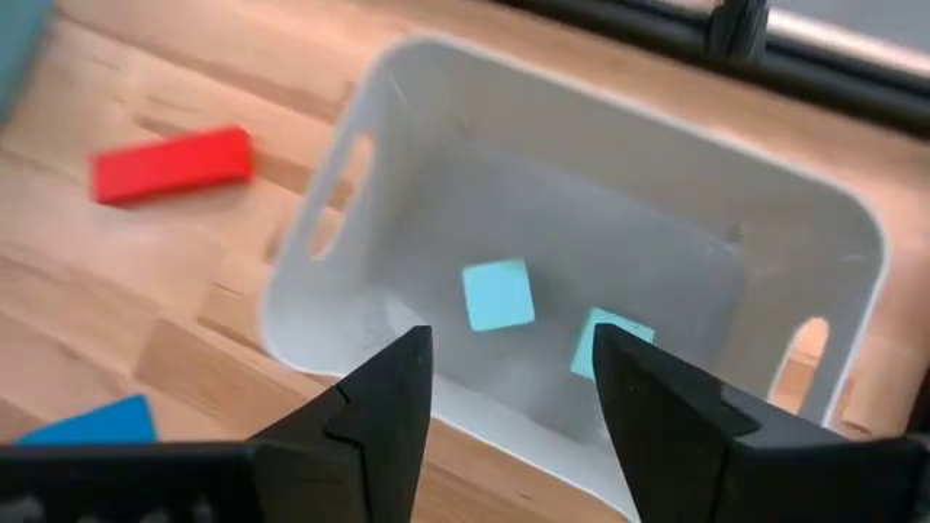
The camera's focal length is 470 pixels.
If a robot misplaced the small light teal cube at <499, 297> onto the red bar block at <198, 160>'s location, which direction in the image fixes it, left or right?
right
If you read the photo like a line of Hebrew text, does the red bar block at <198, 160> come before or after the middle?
after
